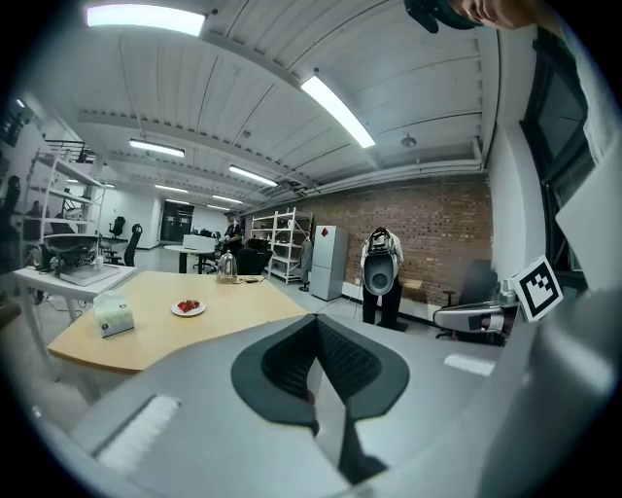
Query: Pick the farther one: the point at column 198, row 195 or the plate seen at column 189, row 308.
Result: The point at column 198, row 195
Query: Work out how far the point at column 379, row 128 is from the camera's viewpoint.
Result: 1.73 m
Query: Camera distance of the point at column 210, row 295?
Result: 0.70 m
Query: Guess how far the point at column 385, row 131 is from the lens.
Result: 1.76 m
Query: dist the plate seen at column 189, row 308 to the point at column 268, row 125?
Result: 2.60 m
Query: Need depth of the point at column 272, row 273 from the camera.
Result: 4.51 m
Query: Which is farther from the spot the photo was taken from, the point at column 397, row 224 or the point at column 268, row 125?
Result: The point at column 397, row 224
